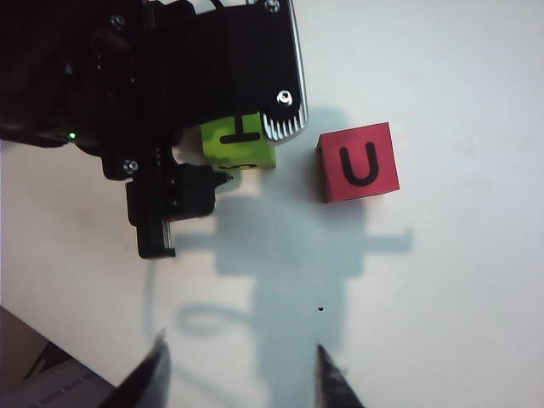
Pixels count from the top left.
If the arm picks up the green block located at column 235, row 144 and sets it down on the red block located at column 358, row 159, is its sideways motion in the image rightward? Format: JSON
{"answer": "yes"}

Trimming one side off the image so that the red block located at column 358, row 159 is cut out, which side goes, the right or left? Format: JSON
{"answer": "right"}

